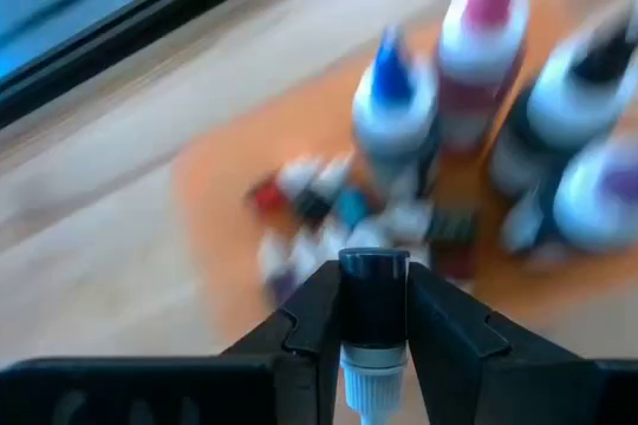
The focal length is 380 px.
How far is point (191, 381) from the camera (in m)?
0.03
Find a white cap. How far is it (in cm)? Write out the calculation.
Pixel: (295, 176)
Endpoints: (281, 189), (316, 157)
Apparent size = sqrt((316 - 281)^2 + (189 - 157)^2) = 47 px
Actual size: about 2.8 cm
Distance = focal length * actual size / apparent size = 380 * 2.8 / 47 = 22.6 cm
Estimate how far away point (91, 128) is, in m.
0.27
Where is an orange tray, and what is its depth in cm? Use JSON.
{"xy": [300, 124], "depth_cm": 24.0}
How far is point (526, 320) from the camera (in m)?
0.20
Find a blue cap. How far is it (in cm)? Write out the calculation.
Pixel: (392, 86)
Endpoints: (375, 66), (407, 66)
Apparent size = 407 - 375 = 32 px
Actual size: about 1.0 cm
Distance = focal length * actual size / apparent size = 380 * 1.0 / 32 = 11.9 cm
